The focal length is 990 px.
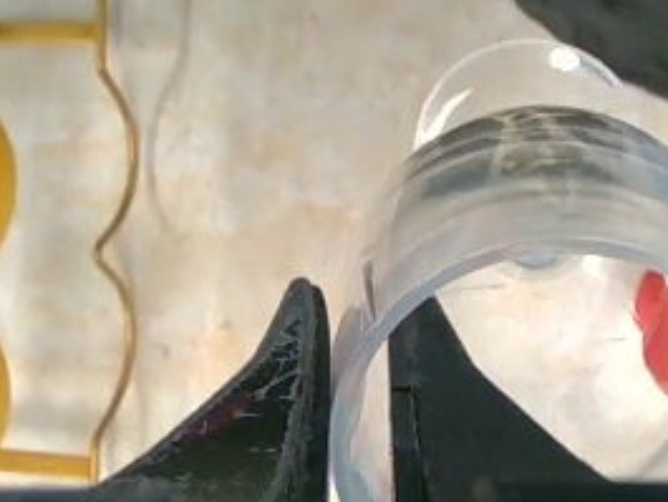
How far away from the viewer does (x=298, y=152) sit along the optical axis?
541 mm

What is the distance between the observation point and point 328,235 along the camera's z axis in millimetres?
539

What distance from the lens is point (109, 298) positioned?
1.909 ft

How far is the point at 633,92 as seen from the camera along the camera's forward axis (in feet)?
1.59

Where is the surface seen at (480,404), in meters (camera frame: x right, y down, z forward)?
(0.014, 0.015, 0.096)

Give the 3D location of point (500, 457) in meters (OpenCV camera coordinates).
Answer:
(0.014, 0.017, 0.083)

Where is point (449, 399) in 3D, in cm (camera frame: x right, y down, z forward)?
(1.1, 1.4, 9.7)

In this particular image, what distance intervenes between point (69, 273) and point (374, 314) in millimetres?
491

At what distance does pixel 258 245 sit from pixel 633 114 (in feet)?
0.70

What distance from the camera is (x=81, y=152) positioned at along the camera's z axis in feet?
1.90

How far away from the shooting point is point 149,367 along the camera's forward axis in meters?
0.58

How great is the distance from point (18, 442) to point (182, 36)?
25.9cm

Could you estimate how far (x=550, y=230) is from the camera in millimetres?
123

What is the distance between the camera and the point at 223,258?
559mm

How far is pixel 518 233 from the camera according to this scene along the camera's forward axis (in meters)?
0.12

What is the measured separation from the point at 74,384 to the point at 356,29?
26.4cm
